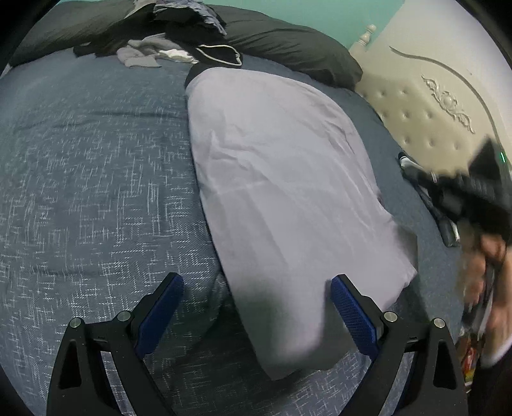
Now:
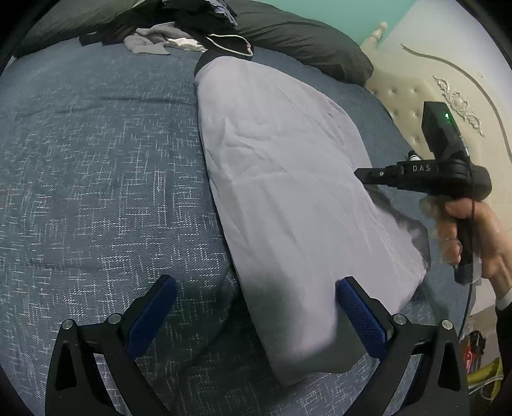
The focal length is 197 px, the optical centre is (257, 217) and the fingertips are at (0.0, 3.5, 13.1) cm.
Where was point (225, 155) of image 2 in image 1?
[211, 168]
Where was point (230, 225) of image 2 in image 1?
[218, 232]
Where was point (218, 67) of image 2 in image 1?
[207, 79]
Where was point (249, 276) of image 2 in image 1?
[237, 278]
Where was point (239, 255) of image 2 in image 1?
[227, 260]
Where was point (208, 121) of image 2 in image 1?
[197, 134]
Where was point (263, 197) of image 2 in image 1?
[246, 206]
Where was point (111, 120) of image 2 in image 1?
[106, 134]
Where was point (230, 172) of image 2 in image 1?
[215, 183]
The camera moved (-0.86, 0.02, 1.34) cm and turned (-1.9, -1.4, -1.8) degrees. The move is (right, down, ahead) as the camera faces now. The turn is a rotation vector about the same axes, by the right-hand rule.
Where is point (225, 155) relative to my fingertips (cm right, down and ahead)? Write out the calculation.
Match in image 1: (211, 168)
Lens distortion: small
Corrected for the turn = (211, 168) rotated by (1.9, 1.4, 1.8) degrees = (217, 160)
Shift in x = 217 − 225 = -8 px, too small to triangulate
Depth by eye ≈ 14.6 cm
Right of the camera ≈ -2.5 cm
Down from the camera ≈ -4.8 cm
Offset = (right, down, depth) − fingertips = (-2.5, -4.8, 14.6) − (0.0, 3.5, 13.1) = (-2.5, -8.3, 1.5) cm
Between the fingers? no
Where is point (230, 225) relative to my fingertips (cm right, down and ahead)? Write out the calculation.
Match in image 1: (218, 232)
Lens distortion: small
Corrected for the turn = (218, 232) rotated by (1.9, 1.4, 1.8) degrees = (223, 224)
Shift in x = 223 − 230 = -7 px, too small to triangulate
Depth by eye ≈ 13.8 cm
Right of the camera = (x − centre x) × depth ÷ focal length = (230 − 257) × 13.8 ÷ 197 = -1.9 cm
Down from the camera = (y − centre y) × depth ÷ focal length = (225 − 217) × 13.8 ÷ 197 = 0.6 cm
Offset = (right, down, depth) − fingertips = (-1.9, 0.6, 13.8) − (0.0, 3.5, 13.1) = (-1.9, -2.9, 0.7) cm
Between the fingers? no
